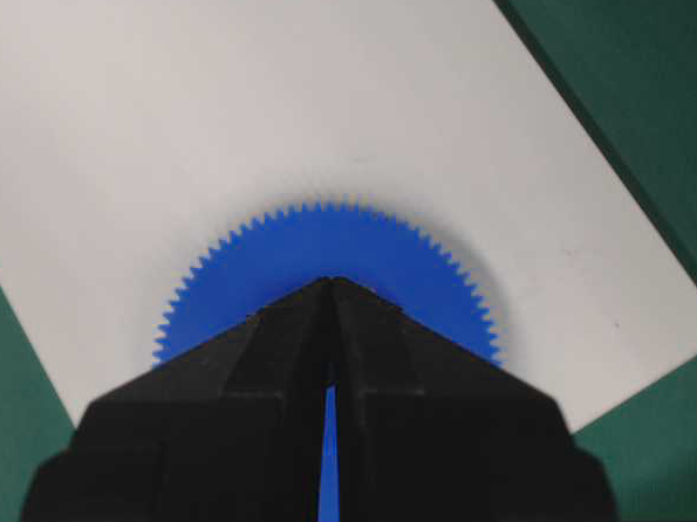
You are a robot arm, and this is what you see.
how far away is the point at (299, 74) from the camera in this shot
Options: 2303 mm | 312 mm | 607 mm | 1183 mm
312 mm

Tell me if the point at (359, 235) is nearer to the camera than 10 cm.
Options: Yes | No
No

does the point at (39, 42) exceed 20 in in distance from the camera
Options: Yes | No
No

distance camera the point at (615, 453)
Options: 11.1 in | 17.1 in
11.1 in

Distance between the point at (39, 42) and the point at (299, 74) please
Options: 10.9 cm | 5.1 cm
10.9 cm

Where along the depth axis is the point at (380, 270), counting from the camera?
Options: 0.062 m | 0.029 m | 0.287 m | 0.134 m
0.287 m

